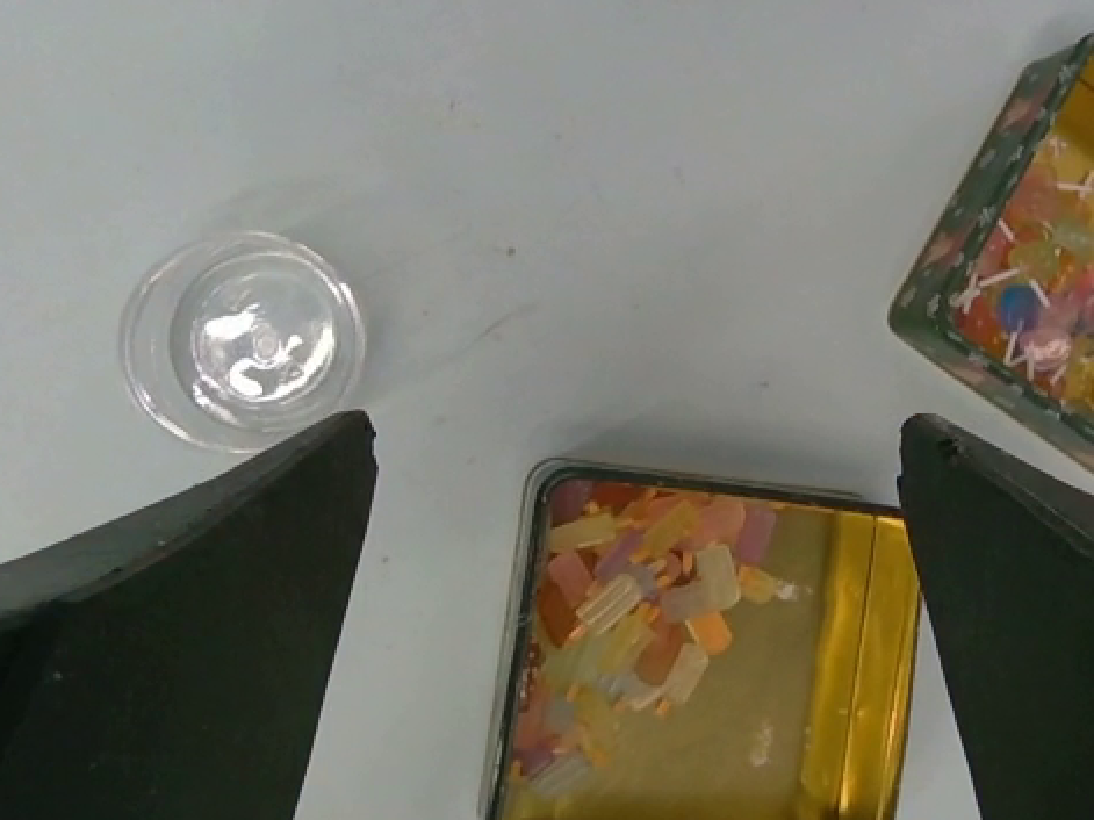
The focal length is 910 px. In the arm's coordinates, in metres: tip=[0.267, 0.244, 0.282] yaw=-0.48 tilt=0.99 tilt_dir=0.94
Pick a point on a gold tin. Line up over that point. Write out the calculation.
Gold tin: pixel (765, 779)
Going straight down, the gripper lands at: (509, 412)
Error right in the image ≈ 0.120 m
Error up in the image ≈ -0.173 m
Image right, in the arm's axes = (cos(yaw), sin(yaw)) = (cos(-0.48), sin(-0.48)) = (0.887, -0.462)
Image up, in the arm's axes = (-sin(yaw), cos(yaw)) = (0.462, 0.887)
Move = error right × image right + error up × image up = 0.120 × (0.887, -0.462) + (-0.173) × (0.462, 0.887) = (0.027, -0.209) m
Target = tip + move = (0.267, 0.244) + (0.027, -0.209) = (0.294, 0.035) m
Distance to move = √(0.027² + (-0.209)²) = 0.211 m
Lined up before the move (within 0.02 m)? 0.211 ≥ 0.02, so no
